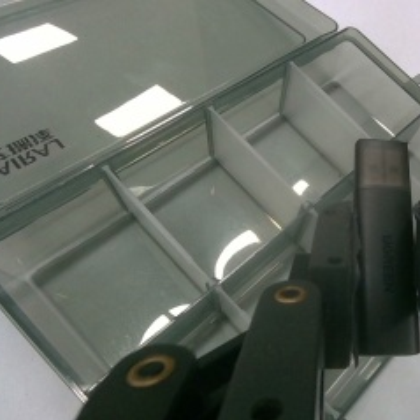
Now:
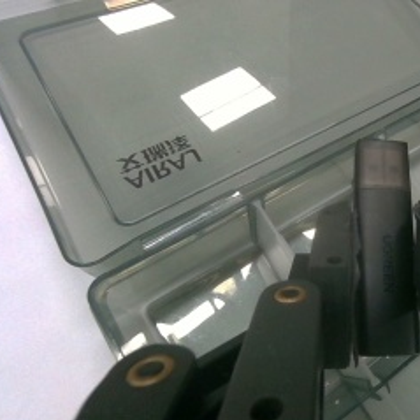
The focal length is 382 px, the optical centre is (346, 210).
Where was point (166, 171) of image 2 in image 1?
[31, 159]
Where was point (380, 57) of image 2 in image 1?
[231, 48]
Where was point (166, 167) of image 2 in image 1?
[31, 156]
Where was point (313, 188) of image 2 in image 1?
[177, 162]
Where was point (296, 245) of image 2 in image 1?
[165, 209]
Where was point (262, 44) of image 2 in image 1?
[120, 47]
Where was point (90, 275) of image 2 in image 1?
out of view
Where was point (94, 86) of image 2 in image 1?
out of view
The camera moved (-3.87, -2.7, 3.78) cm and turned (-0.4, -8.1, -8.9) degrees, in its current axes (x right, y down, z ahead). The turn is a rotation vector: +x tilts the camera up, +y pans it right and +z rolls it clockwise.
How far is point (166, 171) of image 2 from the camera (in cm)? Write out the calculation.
In image 1: (31, 159)
Lens distortion: small
With the camera's turn undone = (31, 159) rotated by (0.4, 8.1, 8.9) degrees = (123, 122)
Parallax in y = 122 − 171 = -49 px
Pixels from centre = 122 − 210 = -88 px
Depth = (focal length × move down − pixels from centre × move ahead) / parallax = (382 × (-2.7) − (-88) × 3.78) / (-49) = (-1031.4 − (-332.64)) / (-49) = -698.76 / (-49) = 14.3 cm
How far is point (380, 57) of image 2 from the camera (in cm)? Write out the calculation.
In image 1: (231, 48)
Lens distortion: small
With the camera's turn undone = (231, 48) rotated by (0.4, 8.1, 8.9) degrees = (313, 38)
Parallax in x = 313 − 380 = -67 px
Pixels from centre = 313 − 346 = -33 px
Depth = (focal length × move right − pixels from centre × move ahead) / parallax = (382 × (-3.87) − (-33) × 3.78) / (-67) = (-1478.34 − (-124.74)) / (-67) = -1353.6 / (-67) = 20.2 cm
